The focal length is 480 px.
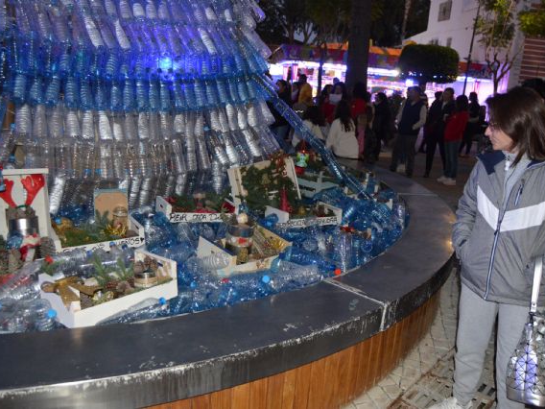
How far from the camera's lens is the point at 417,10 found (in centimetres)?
4285

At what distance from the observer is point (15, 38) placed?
330cm

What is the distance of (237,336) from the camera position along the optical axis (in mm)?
2190

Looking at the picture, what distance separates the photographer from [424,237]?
381cm

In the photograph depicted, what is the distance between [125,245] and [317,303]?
1.48 m

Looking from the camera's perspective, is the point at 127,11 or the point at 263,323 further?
the point at 127,11

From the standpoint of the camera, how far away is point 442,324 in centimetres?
370

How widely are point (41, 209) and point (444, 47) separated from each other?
83.5 ft

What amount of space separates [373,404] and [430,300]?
0.94 m

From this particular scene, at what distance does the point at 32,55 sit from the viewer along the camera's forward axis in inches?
132

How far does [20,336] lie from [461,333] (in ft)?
6.99

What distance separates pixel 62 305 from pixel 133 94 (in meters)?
1.99

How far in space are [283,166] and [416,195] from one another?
161 cm

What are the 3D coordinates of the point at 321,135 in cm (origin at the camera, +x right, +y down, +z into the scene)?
(79, -109, 767)

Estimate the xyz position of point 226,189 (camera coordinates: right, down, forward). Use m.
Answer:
(-0.41, -0.14, 4.38)

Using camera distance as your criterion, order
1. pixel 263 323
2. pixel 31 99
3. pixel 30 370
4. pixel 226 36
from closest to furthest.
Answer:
pixel 30 370
pixel 263 323
pixel 31 99
pixel 226 36

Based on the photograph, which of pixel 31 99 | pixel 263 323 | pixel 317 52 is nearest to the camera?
pixel 263 323

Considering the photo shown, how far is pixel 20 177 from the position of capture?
10.6 ft

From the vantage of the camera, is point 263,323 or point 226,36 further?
point 226,36

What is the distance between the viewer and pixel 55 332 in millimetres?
2117

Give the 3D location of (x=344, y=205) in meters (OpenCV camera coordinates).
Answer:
(0.70, 0.01, 4.64)

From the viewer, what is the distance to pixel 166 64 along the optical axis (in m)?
3.86

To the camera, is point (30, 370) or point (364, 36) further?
point (364, 36)
